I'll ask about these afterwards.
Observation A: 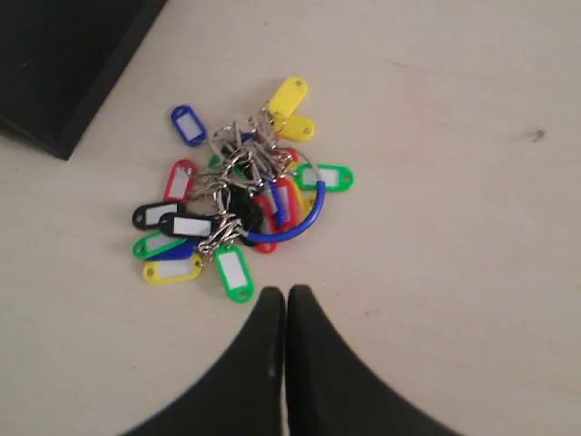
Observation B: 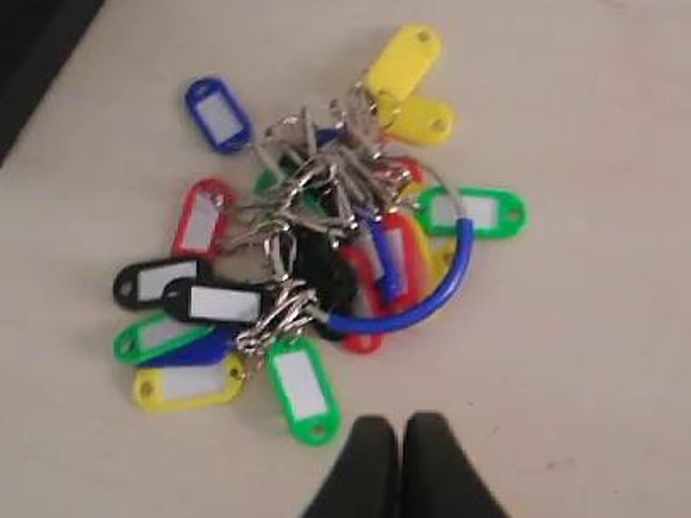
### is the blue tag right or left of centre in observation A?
Left.

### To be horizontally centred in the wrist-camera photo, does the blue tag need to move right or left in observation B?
Right.

